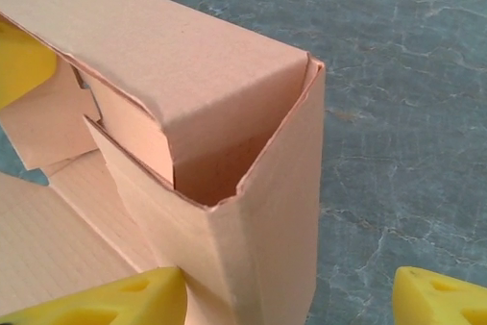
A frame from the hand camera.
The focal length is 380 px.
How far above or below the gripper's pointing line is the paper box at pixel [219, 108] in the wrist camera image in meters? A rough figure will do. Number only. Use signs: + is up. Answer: 0.05
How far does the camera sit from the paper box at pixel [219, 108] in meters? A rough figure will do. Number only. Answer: 0.07
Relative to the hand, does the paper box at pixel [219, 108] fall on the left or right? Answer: left
